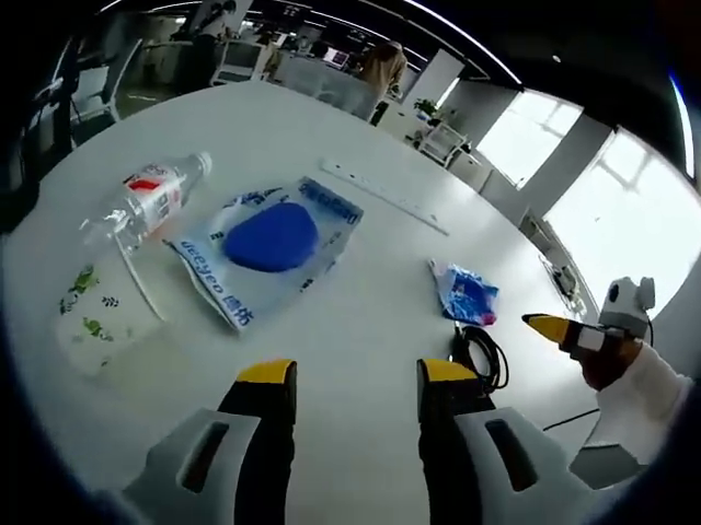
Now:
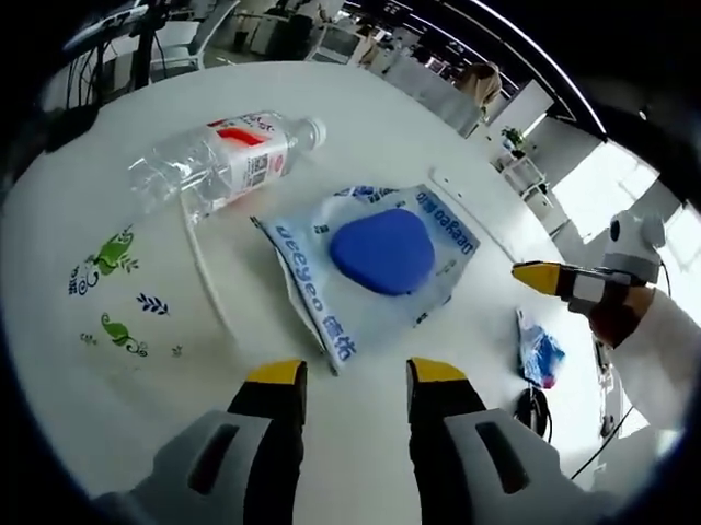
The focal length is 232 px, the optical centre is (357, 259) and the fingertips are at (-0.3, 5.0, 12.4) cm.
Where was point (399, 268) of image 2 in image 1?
[285, 249]
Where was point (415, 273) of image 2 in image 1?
[300, 250]
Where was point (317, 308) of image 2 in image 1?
[217, 291]
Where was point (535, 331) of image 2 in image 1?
[449, 275]
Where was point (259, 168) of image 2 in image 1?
[162, 204]
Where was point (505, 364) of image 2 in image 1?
[426, 310]
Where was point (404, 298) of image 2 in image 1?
[291, 271]
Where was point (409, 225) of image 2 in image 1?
[292, 213]
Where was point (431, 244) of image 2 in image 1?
[313, 223]
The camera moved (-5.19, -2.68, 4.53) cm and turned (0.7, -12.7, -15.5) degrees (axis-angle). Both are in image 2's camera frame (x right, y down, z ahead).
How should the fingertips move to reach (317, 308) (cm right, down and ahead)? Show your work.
Match in image 1: (217, 291)
Lens distortion: large, but it mostly cancels out here
Corrected for the turn = (217, 291) rotated by (-0.7, 12.7, 15.5) degrees = (276, 262)
Disparity in y = 262 - 308 = -46 px
Pixels from centre = 262 - 259 = 3 px
Depth = (focal length * move down - pixels from centre * move ahead) / disparity = (232 * (-2.68) - 3 * 4.53) / (-46) = (-621.76 - 13.59) / (-46) = -635.35 / (-46) = 13.8 cm
Right of the camera = (x - centre x) * depth / focal length = (317 - 357) * 13.8 / 232 = -2.4 cm
Down from the camera = (y - centre y) * depth / focal length = (308 - 259) * 13.8 / 232 = 2.9 cm
Offset = (right, down, depth) - fingertips = (-2.4, 2.9, 13.8) - (-0.3, 5.0, 12.4) = (-2.1, -2.1, 1.4) cm
Is that point where the fingertips would close? no
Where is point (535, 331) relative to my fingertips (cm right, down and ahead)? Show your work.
Match in image 1: (449, 275)
Lens distortion: too large to triangulate
Depth by eye: about 21.9 cm
Right of the camera: about 22.5 cm
Down from the camera: about 9.2 cm
Offset = (right, down, depth) - fingertips = (22.5, 9.2, 21.9) - (-0.3, 5.0, 12.4) = (22.8, 4.2, 9.5) cm
Is that point where the fingertips would close? no
